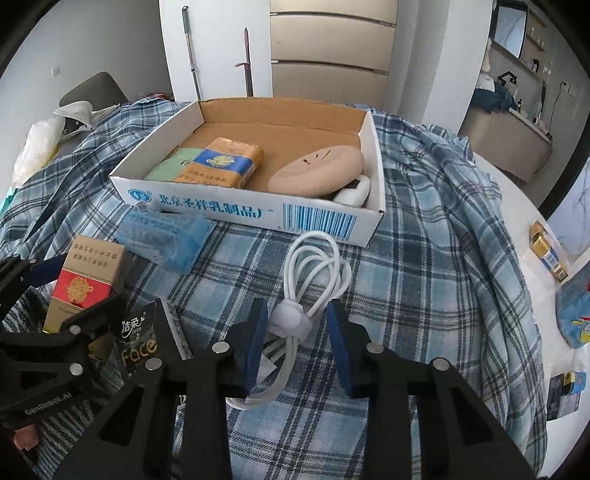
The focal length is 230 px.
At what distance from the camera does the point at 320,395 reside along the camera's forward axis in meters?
0.108

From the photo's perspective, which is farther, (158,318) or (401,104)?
(401,104)

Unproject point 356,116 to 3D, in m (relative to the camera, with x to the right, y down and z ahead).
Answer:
(0.078, -0.163, 0.242)

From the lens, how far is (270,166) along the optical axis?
21.9cm

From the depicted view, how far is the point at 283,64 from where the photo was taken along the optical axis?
75.9 cm

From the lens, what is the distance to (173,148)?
9.49 inches

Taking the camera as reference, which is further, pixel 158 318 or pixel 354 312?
pixel 354 312

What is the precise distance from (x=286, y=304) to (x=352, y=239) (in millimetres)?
71

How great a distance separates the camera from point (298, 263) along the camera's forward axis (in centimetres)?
15.6

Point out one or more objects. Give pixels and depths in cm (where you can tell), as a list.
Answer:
- cardboard box (236, 211): 15.9 cm
- coiled white cable (313, 281)

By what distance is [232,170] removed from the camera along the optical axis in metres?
0.181

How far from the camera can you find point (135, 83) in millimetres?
1807

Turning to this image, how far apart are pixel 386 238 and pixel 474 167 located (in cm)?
17.2

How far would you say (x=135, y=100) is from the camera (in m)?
1.978

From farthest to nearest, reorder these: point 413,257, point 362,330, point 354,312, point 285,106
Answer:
point 285,106 > point 413,257 > point 354,312 > point 362,330

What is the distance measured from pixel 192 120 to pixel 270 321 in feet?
0.943

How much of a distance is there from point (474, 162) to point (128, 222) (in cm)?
43.8

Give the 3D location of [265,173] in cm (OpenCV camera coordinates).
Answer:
(-2.8, -7.2, 21.3)
